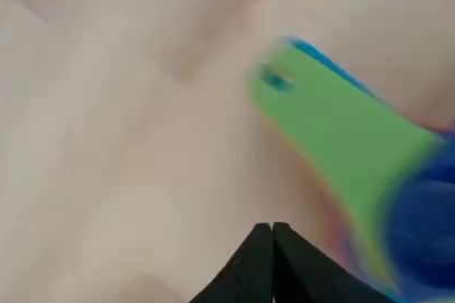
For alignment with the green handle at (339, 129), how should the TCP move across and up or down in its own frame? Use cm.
Adjust 2.9 centimetres to the right and 2.2 centimetres up.
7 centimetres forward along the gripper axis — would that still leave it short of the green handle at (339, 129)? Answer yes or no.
No.
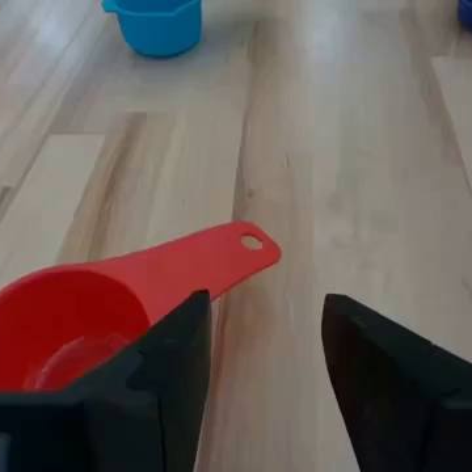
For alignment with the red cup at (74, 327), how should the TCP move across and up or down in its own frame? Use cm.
Adjust 8.2 centimetres to the left and 4.7 centimetres down.
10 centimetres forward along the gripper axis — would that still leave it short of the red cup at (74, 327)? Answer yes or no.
No.
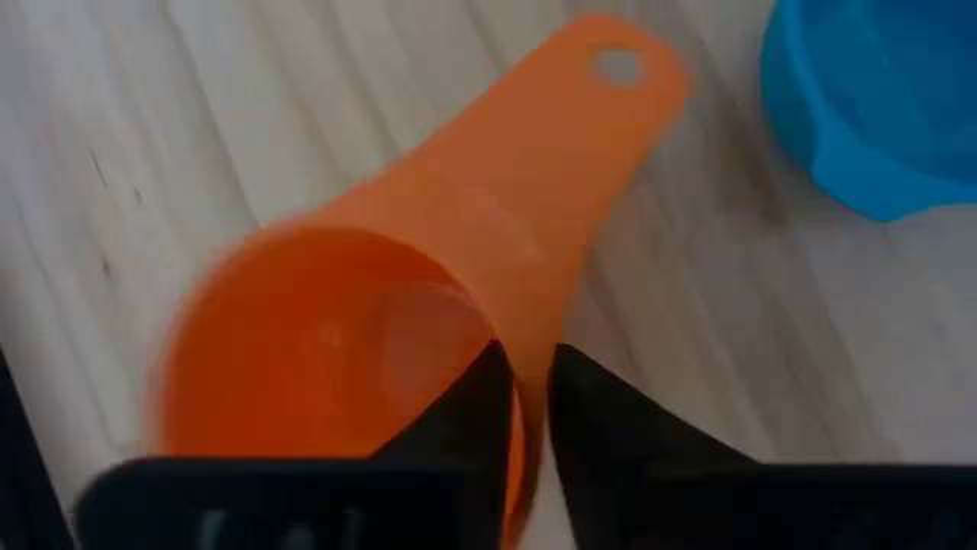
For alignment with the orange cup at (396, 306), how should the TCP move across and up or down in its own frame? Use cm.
Adjust 3.7 centimetres to the left and 0.1 centimetres up.
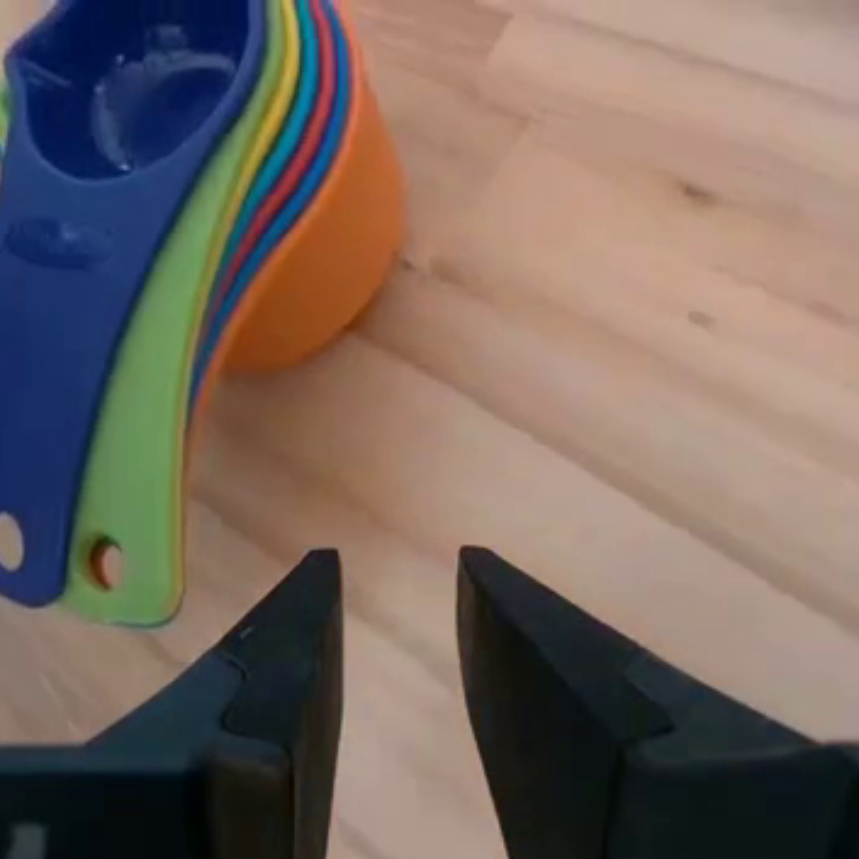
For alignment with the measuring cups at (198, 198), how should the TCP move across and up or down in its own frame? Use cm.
Adjust 3.3 centimetres to the left and 4.7 centimetres up.
